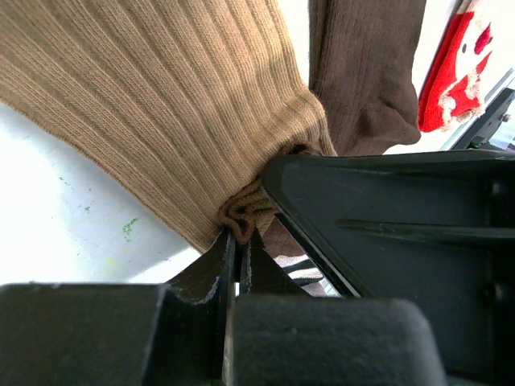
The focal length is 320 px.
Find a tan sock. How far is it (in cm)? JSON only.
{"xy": [179, 94], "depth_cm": 9.7}
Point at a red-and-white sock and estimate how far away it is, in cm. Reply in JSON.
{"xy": [453, 98], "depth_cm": 23.3}
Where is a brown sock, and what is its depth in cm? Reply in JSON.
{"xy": [364, 42], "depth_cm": 14.1}
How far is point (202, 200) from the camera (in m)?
0.124
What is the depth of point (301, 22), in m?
0.119
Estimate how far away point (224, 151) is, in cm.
11.8
